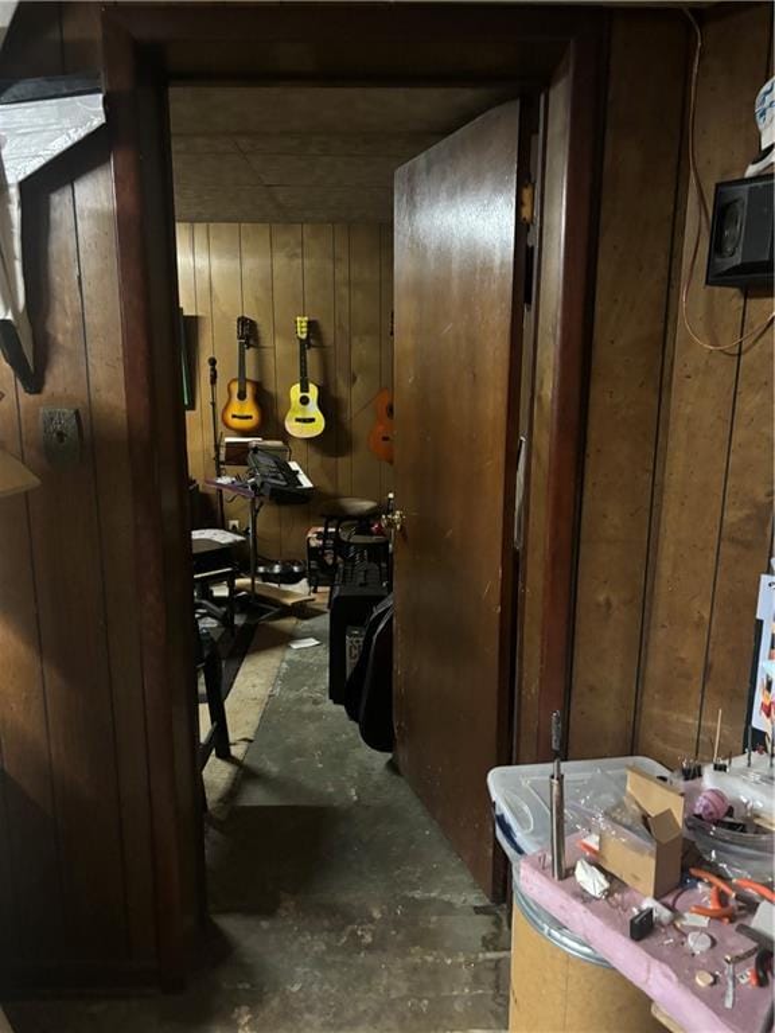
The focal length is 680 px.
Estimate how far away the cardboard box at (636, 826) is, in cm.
100.4
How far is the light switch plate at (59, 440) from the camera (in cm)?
140.5
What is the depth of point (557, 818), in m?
1.027
